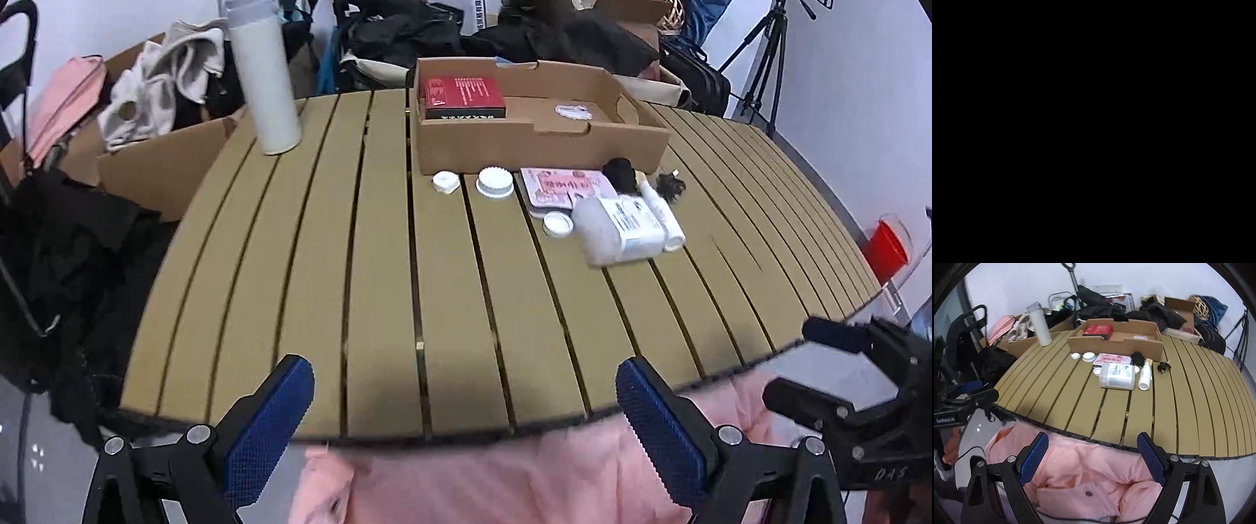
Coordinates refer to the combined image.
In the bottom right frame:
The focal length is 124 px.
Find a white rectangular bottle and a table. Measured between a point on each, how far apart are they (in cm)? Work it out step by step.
White rectangular bottle: at (1118, 376), depth ≈ 26.9 cm
Table: at (1185, 403), depth ≈ 24.3 cm
Difference across the image ≈ 18.1 cm
Depth difference = 26.9 - 24.3 = 2.6 cm
Distance = sqrt(difference across the image^2 + depth difference^2) = sqrt(18.1^2 + 2.6^2) = 18.3 cm
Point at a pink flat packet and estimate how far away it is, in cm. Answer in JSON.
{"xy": [1112, 358], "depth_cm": 35.4}
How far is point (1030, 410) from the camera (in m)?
0.30
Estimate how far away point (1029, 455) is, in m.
0.07
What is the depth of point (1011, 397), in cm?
34.5
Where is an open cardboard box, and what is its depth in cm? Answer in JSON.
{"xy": [1115, 347], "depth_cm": 35.5}
